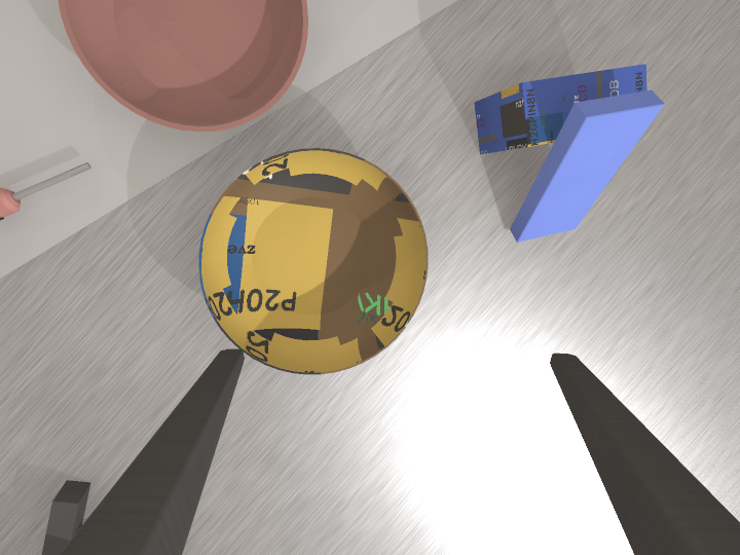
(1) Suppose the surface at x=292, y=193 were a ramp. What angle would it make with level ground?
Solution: Approx. 33 degrees
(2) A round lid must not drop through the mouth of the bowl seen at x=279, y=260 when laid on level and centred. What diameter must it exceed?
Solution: Approx. 118 mm
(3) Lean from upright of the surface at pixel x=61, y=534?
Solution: Approx. 90 degrees
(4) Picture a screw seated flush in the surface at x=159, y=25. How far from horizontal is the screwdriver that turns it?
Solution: Approx. 90 degrees
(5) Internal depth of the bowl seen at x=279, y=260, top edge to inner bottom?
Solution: Approx. 33 mm
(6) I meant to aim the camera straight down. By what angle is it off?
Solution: Approx. 17 degrees
